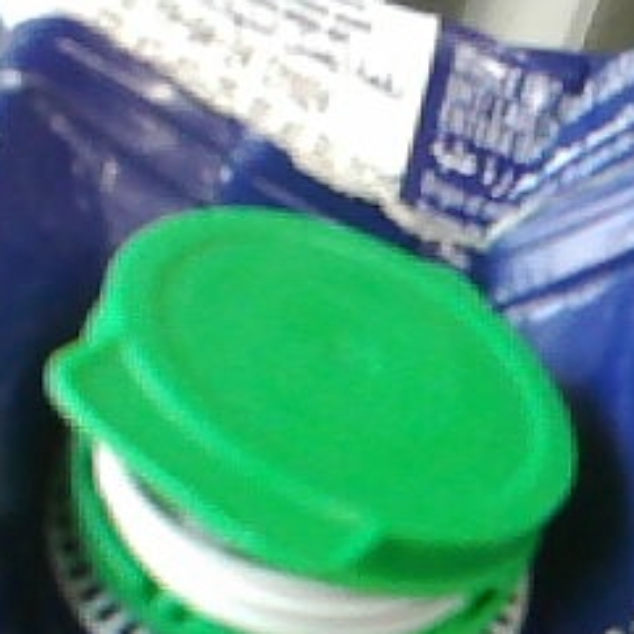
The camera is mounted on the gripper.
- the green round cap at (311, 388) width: 28 mm
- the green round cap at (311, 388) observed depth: 73 mm
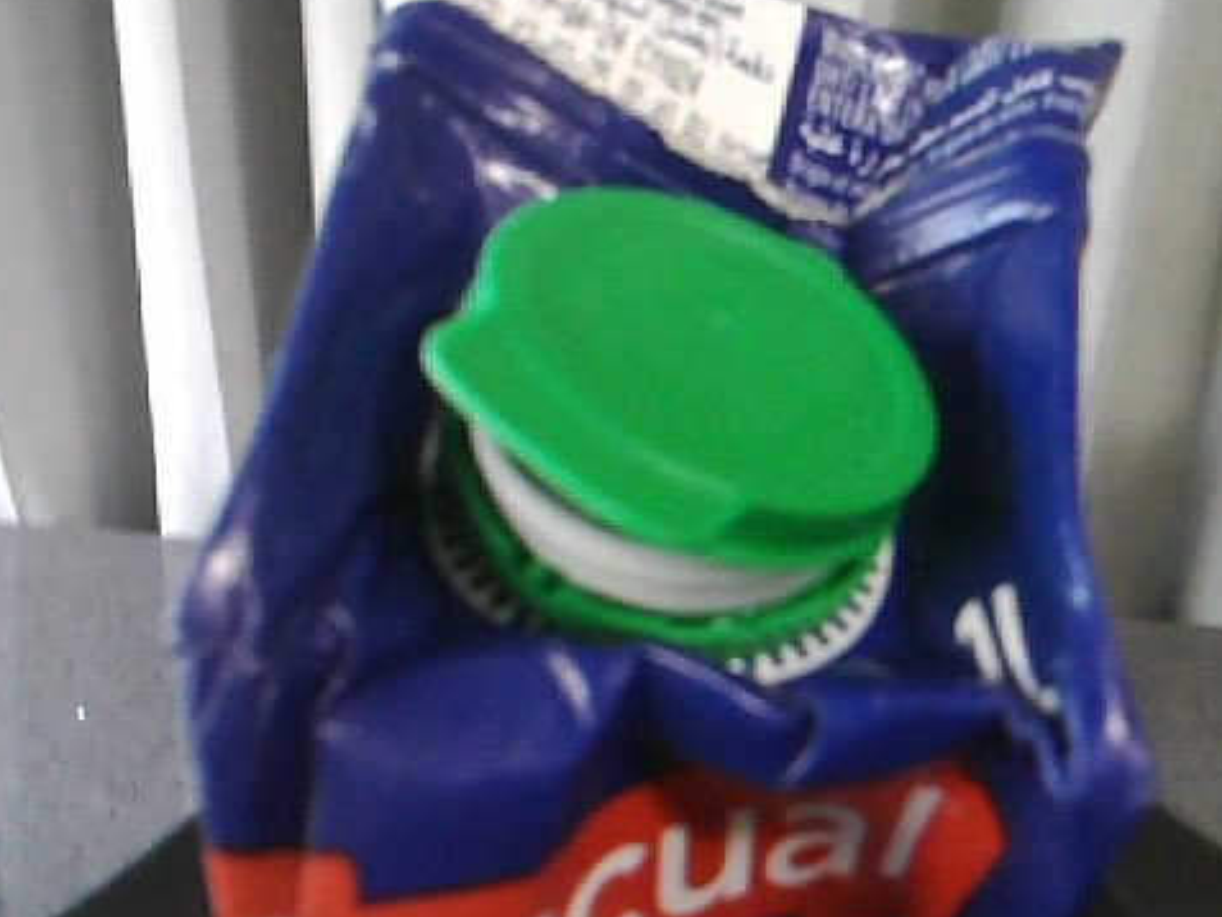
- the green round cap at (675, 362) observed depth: 69 mm
